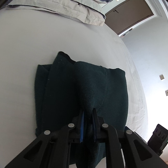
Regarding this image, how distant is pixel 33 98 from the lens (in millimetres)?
132

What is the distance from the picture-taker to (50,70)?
157mm

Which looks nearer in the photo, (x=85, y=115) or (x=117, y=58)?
(x=85, y=115)

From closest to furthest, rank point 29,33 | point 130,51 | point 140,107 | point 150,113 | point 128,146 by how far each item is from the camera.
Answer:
1. point 128,146
2. point 29,33
3. point 140,107
4. point 150,113
5. point 130,51

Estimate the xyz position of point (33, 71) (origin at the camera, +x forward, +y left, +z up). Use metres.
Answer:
(0.150, 0.113, 0.030)

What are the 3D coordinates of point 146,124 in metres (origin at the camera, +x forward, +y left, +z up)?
(0.457, -0.532, -0.334)

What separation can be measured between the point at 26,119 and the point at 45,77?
93 millimetres

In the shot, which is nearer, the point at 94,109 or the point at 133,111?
the point at 94,109

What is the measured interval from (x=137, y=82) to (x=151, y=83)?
0.945m

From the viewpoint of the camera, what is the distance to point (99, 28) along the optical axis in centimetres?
57.9

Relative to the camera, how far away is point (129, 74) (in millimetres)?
543

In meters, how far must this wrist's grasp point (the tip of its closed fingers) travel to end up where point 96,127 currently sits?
0.053

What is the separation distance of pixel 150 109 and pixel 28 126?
1635mm

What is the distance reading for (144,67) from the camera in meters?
1.328

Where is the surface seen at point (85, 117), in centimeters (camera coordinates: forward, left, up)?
(11.1, -0.3, -4.9)

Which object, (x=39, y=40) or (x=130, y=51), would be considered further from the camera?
(x=130, y=51)

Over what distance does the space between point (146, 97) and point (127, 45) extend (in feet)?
5.191

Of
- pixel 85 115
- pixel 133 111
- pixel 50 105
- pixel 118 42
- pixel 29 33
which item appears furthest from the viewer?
pixel 118 42

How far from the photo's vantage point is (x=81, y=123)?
0.083m

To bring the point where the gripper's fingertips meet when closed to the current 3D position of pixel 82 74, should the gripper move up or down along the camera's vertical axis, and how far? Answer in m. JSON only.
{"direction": "up", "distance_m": 0.060}

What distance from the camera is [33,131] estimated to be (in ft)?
0.342

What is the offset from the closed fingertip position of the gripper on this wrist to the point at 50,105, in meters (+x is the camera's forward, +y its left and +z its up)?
(0.005, 0.066, 0.005)

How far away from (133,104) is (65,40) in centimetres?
47.5

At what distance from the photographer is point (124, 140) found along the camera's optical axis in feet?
0.190

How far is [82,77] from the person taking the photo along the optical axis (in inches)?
5.33

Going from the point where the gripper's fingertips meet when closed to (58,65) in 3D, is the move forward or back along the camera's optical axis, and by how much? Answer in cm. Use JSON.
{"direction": "forward", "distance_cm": 4.3}

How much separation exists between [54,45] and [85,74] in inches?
6.22
